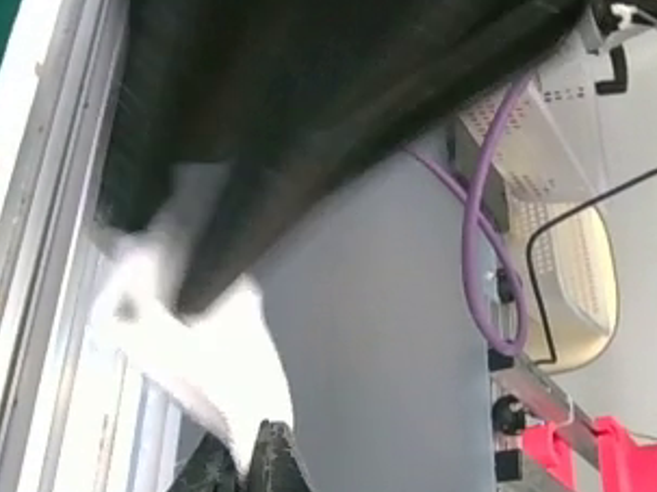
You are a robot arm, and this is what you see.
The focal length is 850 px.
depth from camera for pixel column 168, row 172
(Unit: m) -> That's 0.123 m.
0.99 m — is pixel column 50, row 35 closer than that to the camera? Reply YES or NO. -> YES
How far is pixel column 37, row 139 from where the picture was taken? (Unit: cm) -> 40.5 cm from the camera.
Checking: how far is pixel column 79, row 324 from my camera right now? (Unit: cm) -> Close to 39.4 cm.
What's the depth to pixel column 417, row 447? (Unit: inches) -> Approximately 25.7 in.
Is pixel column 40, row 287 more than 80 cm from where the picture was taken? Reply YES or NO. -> NO
